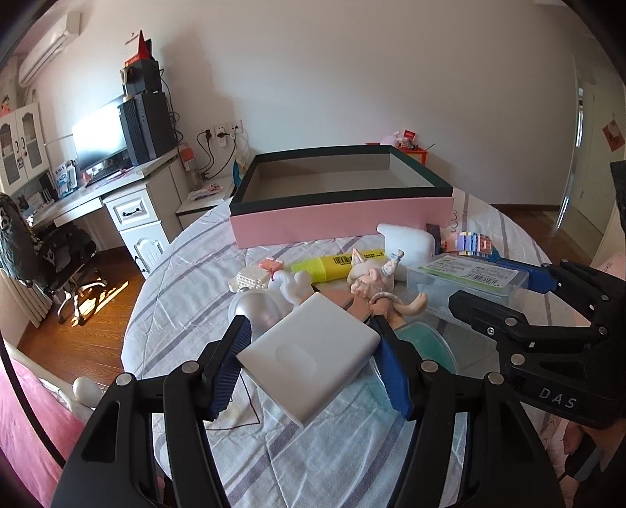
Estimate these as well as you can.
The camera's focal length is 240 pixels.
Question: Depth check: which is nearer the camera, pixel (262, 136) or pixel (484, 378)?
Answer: pixel (484, 378)

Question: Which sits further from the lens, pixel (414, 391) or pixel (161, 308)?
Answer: pixel (161, 308)

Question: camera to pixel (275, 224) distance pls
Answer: approximately 27.8 cm

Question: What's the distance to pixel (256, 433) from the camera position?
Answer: approximately 12.3 cm

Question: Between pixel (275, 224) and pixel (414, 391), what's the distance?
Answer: approximately 23.9 cm

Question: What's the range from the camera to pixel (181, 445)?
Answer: approximately 4.0 cm

